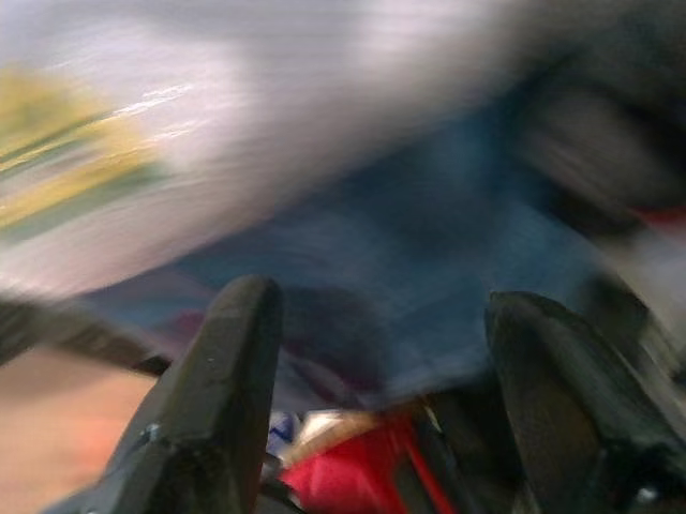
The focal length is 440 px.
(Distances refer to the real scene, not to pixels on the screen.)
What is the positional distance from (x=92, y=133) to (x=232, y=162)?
2.17 inches

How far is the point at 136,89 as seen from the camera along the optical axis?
0.141 meters

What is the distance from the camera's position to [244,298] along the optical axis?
3.19 inches

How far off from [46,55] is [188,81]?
40mm

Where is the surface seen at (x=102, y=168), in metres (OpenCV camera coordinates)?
(-0.089, -0.033, 0.158)

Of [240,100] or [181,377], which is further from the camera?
[240,100]

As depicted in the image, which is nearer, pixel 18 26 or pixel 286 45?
pixel 18 26

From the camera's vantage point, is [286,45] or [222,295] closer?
[222,295]

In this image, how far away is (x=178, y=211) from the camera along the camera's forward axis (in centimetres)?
19.8

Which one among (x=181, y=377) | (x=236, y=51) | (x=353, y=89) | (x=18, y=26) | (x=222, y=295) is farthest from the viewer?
(x=353, y=89)

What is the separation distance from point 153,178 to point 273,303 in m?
0.116

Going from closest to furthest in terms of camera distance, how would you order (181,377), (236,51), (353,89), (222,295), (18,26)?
(181,377), (222,295), (18,26), (236,51), (353,89)

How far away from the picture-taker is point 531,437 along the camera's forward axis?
0.079 m

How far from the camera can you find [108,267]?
211 millimetres

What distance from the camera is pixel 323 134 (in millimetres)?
202

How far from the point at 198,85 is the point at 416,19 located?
0.090m

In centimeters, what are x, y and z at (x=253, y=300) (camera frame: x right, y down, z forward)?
(-1.7, 0.8, 8.0)

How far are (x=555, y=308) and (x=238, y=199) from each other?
16.3 centimetres

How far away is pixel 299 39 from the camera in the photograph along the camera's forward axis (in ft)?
0.509

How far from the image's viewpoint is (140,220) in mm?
192

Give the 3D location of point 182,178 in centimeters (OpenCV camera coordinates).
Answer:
(-6.8, -3.3, 18.1)

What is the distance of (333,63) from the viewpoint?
17.1 centimetres

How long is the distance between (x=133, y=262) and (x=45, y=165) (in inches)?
3.06
